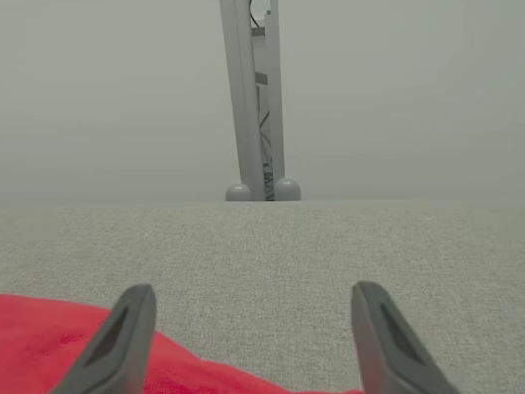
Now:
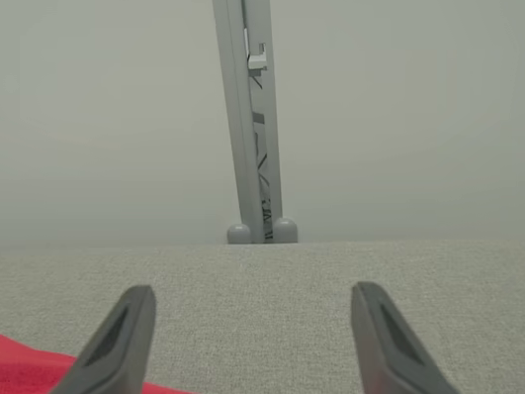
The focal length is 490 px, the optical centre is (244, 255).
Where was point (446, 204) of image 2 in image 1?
[457, 166]
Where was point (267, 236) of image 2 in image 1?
[268, 198]
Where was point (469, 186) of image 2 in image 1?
[482, 148]
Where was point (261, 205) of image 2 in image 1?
[262, 167]
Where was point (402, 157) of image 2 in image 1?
[413, 115]
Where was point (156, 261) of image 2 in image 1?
[148, 217]
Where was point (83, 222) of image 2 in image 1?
[74, 181]
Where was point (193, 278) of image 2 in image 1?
[187, 235]
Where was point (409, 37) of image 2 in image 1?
out of view
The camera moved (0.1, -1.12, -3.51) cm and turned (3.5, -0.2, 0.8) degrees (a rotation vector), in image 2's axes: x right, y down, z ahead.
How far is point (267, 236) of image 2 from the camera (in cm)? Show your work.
Match in image 1: (268, 198)
Lens distortion: small
Without the rotation = (268, 198) rotated by (-3.5, 0.2, -0.8) degrees = (269, 228)
Parallax in y = 228 - 236 = -8 px, too small to triangulate
Depth ≈ 80.6 cm
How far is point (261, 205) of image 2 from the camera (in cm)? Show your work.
Match in image 1: (262, 167)
Lens distortion: small
Without the rotation = (262, 167) rotated by (-3.5, 0.2, -0.8) degrees = (263, 197)
Parallax in y = 197 - 205 = -8 px, too small to triangulate
Depth ≈ 77.8 cm
